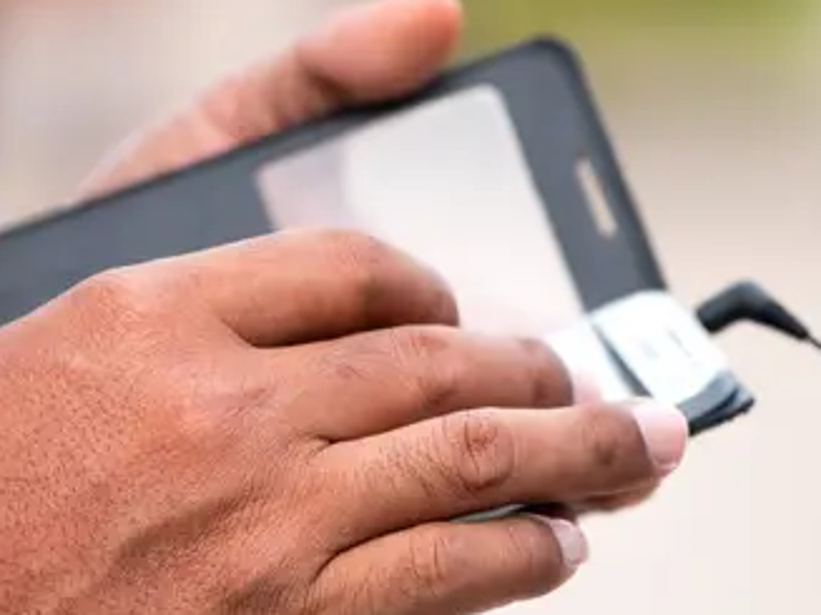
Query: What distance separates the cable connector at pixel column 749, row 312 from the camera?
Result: It's about 54.8 cm away.
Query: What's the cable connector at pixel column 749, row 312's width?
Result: About 0.7 cm across.
